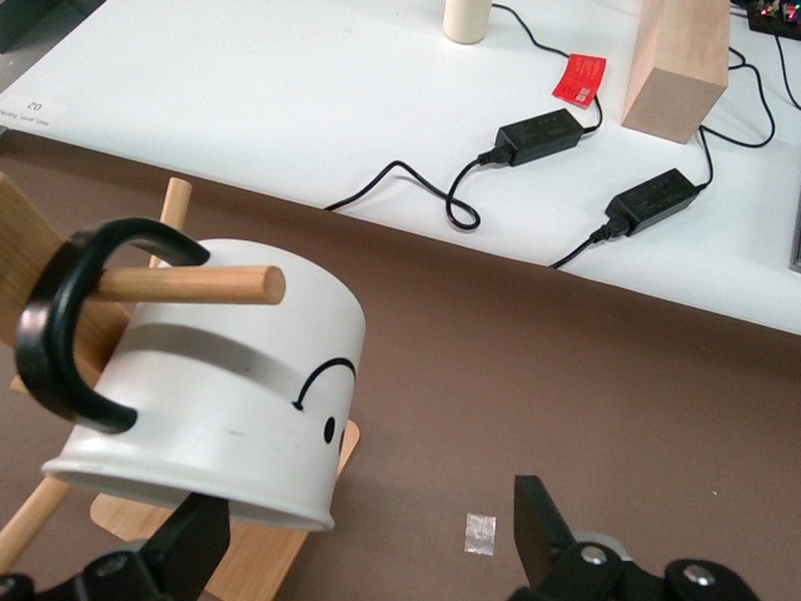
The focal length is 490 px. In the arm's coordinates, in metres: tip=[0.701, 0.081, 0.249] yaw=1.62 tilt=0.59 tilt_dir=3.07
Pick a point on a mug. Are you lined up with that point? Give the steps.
Mug: at (234, 391)
Spot straight below the gripper: (369, 536)
Offset right in the picture ≈ -0.042 m
Offset up in the picture ≈ 0.022 m
Picture right, in the arm's axes = (cos(yaw), sin(yaw)) = (cos(1.62), sin(1.62)) = (-0.049, 0.999)
Picture up, in the arm's axes = (-sin(yaw), cos(yaw)) = (-0.999, -0.049)
Move = offset right × picture right + offset up × picture up = -0.042 × (-0.049, 0.999) + 0.022 × (-0.999, -0.049) = (-0.020, -0.043) m
New position = tip + move = (0.701, 0.081) + (-0.020, -0.043) = (0.681, 0.038) m
Length of the move = √((-0.020)² + (-0.043)²) = 0.047 m
Lined up (within 0.02 m)? 0.047 ≥ 0.02, so no
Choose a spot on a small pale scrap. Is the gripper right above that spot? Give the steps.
Small pale scrap: at (479, 531)
Spot straight below the gripper: (369, 536)
Offset right in the picture ≈ 0.090 m
Offset up in the picture ≈ 0.003 m
Picture right, in the arm's axes = (cos(yaw), sin(yaw)) = (cos(1.62), sin(1.62)) = (-0.049, 0.999)
Picture up, in the arm's axes = (-sin(yaw), cos(yaw)) = (-0.999, -0.049)
Move = offset right × picture right + offset up × picture up = 0.090 × (-0.049, 0.999) + 0.003 × (-0.999, -0.049) = (-0.007, 0.090) m
New position = tip + move = (0.701, 0.081) + (-0.007, 0.090) = (0.694, 0.171) m
Length of the move = √((-0.007)² + 0.090²) = 0.090 m
Lined up (within 0.02 m)? 0.090 ≥ 0.02, so no
